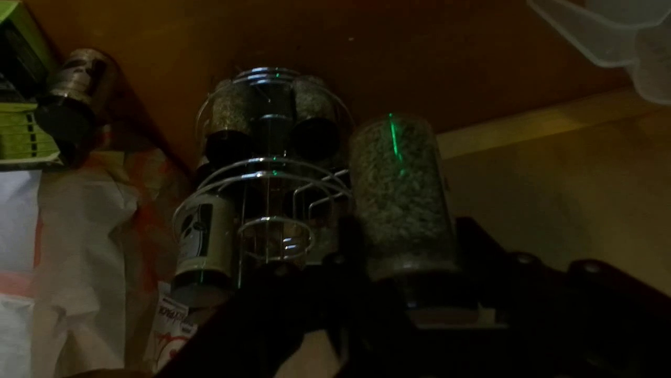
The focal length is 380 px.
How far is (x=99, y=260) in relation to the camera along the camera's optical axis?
1.119 ft

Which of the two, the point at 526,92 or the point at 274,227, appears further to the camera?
the point at 526,92

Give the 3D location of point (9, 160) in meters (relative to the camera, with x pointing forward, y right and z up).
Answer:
(0.379, -0.323, 0.030)

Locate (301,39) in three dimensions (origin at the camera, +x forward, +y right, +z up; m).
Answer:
(0.391, -0.037, 0.154)

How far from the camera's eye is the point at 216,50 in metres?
0.392

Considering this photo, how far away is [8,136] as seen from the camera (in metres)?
0.389

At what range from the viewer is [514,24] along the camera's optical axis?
15.70 inches

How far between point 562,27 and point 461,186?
0.192 meters

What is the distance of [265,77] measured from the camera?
0.400m

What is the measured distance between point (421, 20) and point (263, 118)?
0.617 feet

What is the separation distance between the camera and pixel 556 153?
454 millimetres

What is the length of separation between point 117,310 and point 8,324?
0.134 metres

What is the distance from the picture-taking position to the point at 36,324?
12.21 inches

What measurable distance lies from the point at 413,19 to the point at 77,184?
1.243 ft

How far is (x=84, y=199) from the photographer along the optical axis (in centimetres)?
37.9

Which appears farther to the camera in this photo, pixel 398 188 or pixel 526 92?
pixel 526 92

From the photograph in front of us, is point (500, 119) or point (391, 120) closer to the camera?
point (391, 120)

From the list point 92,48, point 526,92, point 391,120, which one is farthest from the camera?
point 526,92

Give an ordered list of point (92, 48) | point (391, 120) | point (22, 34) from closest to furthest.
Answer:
point (391, 120)
point (22, 34)
point (92, 48)

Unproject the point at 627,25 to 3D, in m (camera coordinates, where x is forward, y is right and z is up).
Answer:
(0.297, 0.224, 0.128)

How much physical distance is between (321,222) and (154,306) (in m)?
0.172

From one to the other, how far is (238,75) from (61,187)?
0.701 feet

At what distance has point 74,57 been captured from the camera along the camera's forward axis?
365mm
